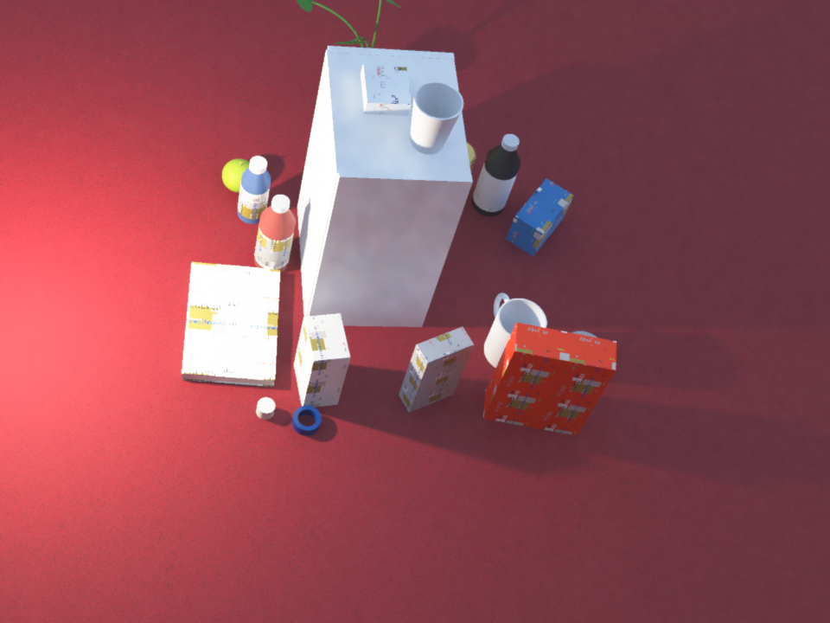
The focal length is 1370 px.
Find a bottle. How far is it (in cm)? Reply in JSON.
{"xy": [275, 235], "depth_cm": 235.3}
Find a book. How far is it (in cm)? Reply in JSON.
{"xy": [232, 324], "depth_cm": 235.3}
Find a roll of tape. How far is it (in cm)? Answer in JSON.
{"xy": [306, 412], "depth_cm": 230.2}
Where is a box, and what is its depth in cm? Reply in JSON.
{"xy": [322, 360], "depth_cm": 219.0}
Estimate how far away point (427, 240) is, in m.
2.222
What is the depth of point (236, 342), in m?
2.336
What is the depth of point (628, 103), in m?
2.844
